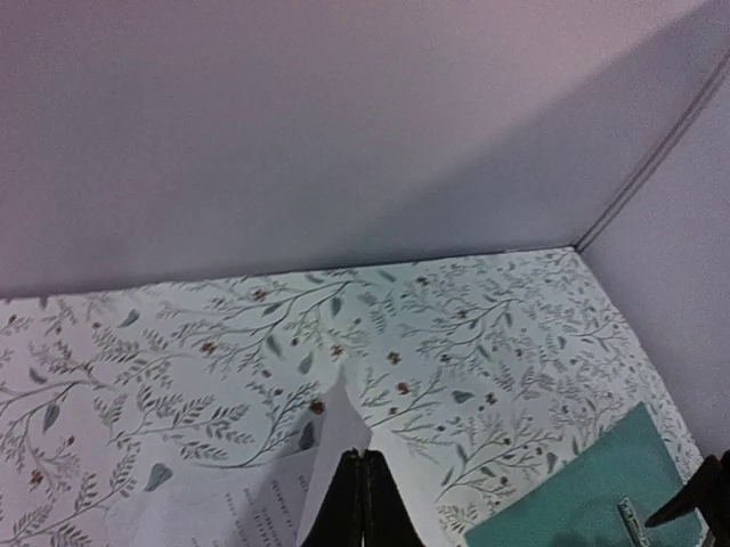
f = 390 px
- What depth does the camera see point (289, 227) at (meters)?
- 0.43 metres
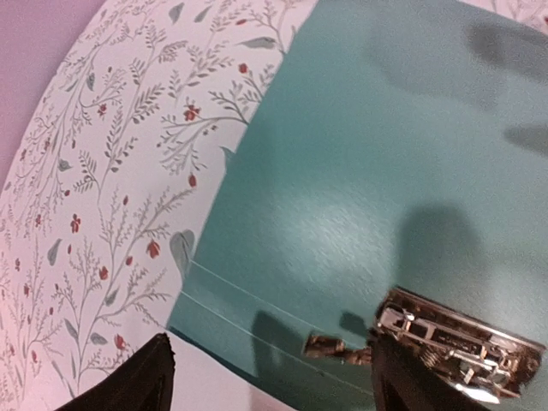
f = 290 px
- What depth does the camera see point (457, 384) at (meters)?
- 0.10 metres
